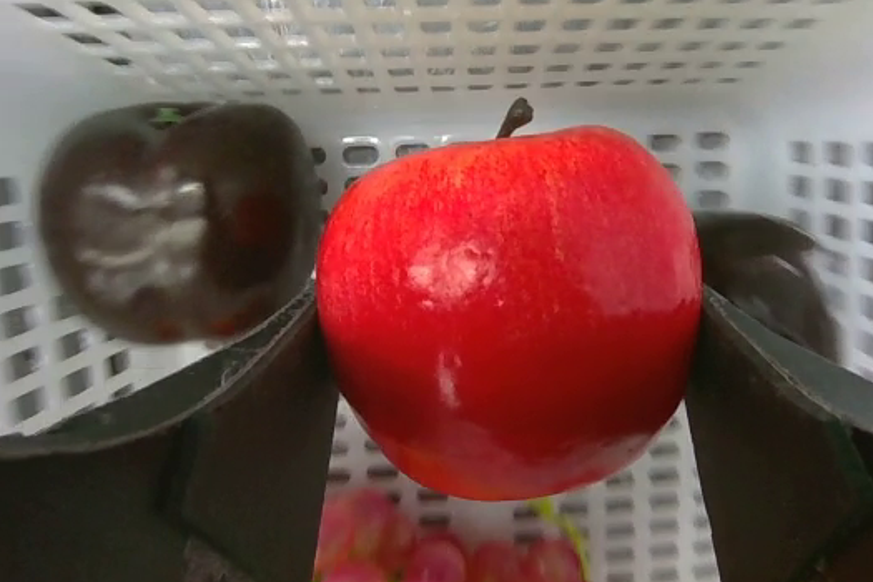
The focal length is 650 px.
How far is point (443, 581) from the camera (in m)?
0.177
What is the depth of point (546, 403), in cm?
10.3
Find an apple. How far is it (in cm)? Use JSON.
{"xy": [511, 278], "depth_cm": 10.1}
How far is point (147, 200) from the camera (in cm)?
14.0
